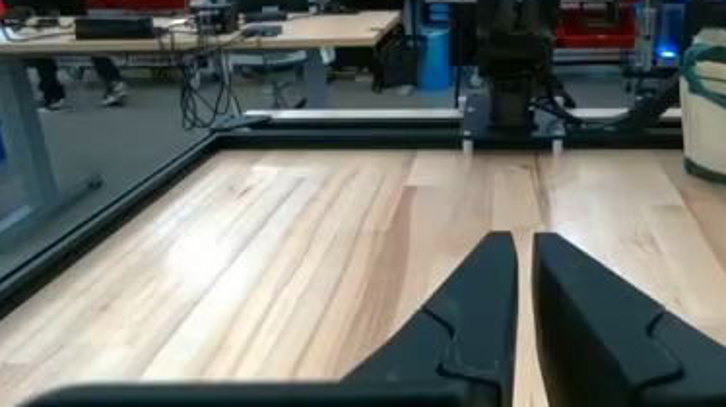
Q: What is the depth value of the point at 307,363?
A: I'd estimate 0.41 m.
Q: What is the depth value of the point at 354,28?
A: Depth: 2.26 m.
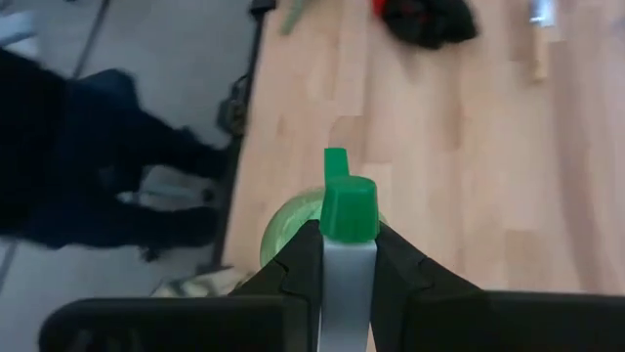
Q: What is the depth value of the point at 486,236?
A: I'd estimate 0.39 m.
Q: What is the depth value of the point at 107,22?
A: Depth: 2.29 m.
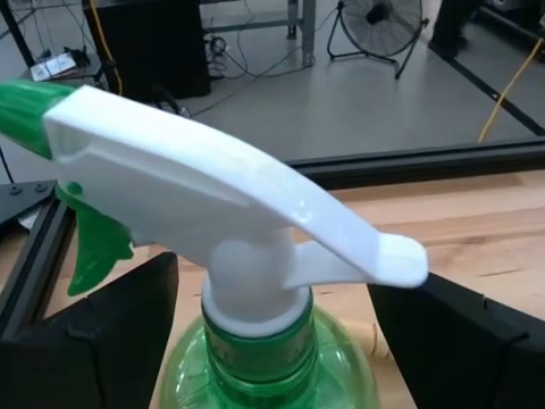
Q: What is the depth value of the point at 251,128?
A: I'd estimate 2.00 m.
Q: What is the depth value of the point at 67,99?
A: Depth: 0.07 m.
